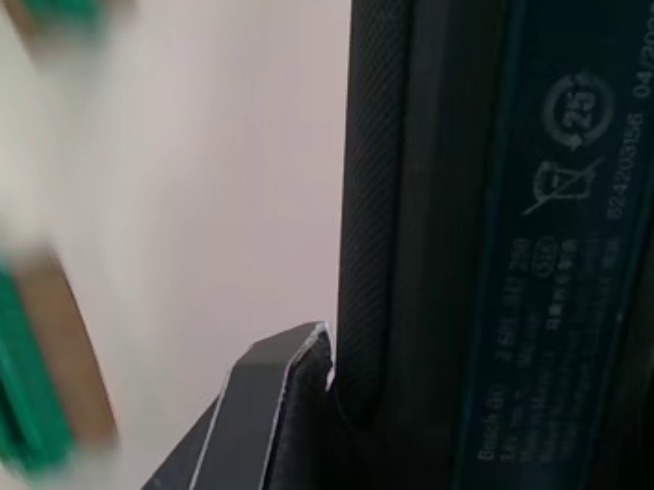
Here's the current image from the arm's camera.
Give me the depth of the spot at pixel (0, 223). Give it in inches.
The range from the camera to the spot at pixel (0, 223) is 6.6 inches.
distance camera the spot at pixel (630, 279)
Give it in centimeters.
The spot at pixel (630, 279) is at a depth of 6.1 centimeters.
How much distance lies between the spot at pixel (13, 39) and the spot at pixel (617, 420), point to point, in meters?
The distance from the spot at pixel (13, 39) to the spot at pixel (617, 420) is 0.150 meters.
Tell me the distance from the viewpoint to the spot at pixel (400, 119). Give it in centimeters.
The camera is separated from the spot at pixel (400, 119) by 6.3 centimeters.
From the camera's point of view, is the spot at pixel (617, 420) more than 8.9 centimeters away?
no
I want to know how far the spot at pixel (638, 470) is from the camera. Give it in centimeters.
The camera is separated from the spot at pixel (638, 470) by 7.5 centimeters.
